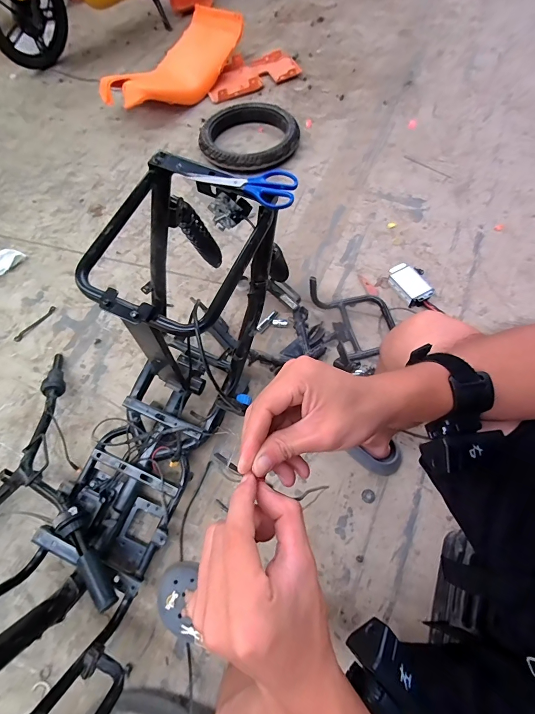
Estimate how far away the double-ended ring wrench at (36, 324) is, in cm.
98.3
